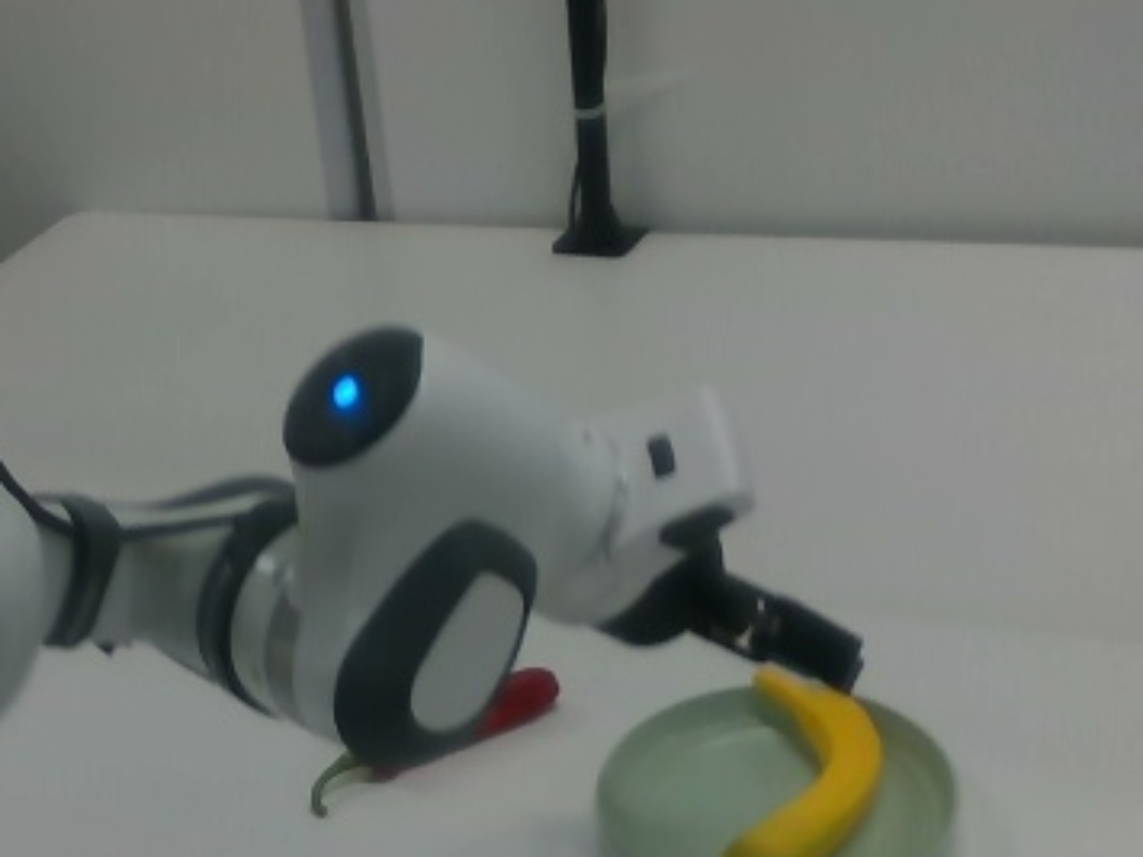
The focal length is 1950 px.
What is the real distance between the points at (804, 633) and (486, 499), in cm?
20.5
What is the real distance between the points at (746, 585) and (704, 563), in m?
0.05
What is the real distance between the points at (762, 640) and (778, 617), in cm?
1.3
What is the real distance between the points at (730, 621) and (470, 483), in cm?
19.8
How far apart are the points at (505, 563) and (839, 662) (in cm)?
22.2
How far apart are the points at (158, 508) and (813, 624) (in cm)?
31.1
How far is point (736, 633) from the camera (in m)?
0.93
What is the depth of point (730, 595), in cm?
92.1
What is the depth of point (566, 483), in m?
0.82
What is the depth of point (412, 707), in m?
0.79
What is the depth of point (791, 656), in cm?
91.1
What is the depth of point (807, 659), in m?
0.92
